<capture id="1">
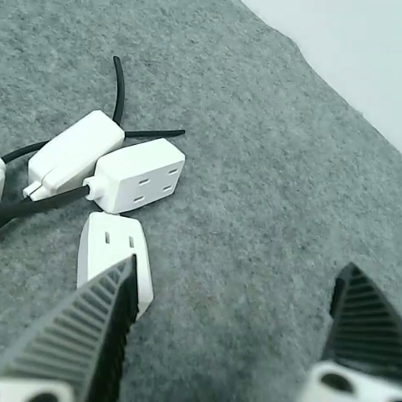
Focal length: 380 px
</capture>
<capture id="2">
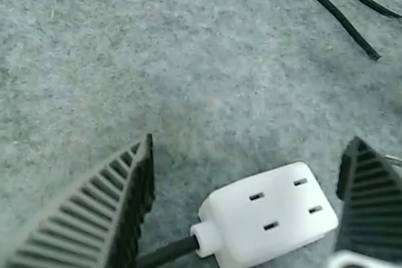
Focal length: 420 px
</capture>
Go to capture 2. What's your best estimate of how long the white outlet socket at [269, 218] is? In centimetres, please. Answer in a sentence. It's 5.6 cm long.
